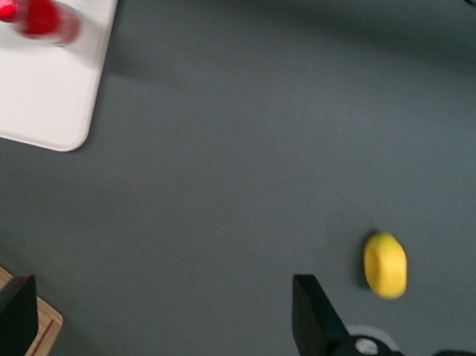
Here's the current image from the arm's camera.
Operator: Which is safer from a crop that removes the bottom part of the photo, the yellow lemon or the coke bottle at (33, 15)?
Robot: the coke bottle
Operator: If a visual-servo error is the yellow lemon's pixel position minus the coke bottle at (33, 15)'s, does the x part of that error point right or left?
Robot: right
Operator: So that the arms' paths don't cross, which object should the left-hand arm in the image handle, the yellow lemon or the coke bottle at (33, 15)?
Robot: the coke bottle
